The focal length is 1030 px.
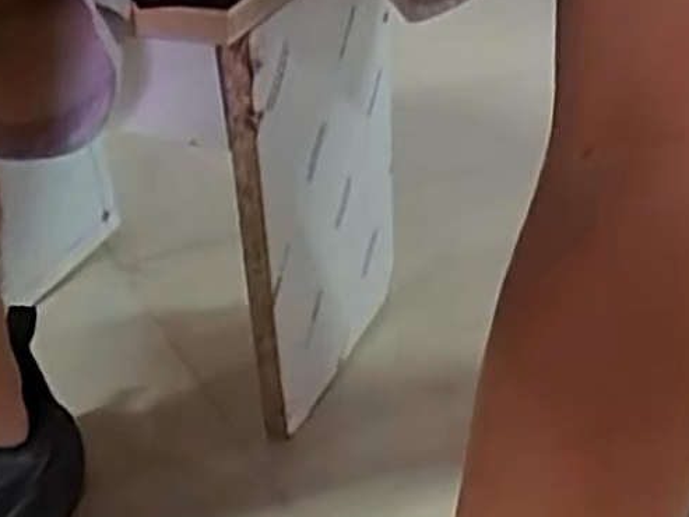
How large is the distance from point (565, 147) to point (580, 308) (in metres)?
0.06

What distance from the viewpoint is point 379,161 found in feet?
2.53

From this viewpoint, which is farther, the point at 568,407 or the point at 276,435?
the point at 276,435

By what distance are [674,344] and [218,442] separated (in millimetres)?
477

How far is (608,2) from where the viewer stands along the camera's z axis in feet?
1.05

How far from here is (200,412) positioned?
764mm

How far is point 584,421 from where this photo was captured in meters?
0.33

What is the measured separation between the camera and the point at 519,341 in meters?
0.35

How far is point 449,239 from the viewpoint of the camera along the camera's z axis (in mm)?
1592

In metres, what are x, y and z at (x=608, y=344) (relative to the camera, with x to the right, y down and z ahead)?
(0.084, 0.028, 0.330)

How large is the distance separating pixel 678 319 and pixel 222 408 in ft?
1.60

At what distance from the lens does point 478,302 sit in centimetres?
158.3

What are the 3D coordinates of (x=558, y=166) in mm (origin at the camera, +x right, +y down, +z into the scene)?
(73, -31, 358)

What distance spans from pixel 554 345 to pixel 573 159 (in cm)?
6.2

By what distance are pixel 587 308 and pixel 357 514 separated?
355 mm

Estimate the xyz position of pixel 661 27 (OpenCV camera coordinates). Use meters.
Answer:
(0.094, -0.069, 0.313)

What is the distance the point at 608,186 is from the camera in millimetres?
333

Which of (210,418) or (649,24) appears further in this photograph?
(210,418)

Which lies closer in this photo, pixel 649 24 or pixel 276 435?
pixel 649 24

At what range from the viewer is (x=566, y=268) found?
0.34m

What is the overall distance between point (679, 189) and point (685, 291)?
3.2 cm
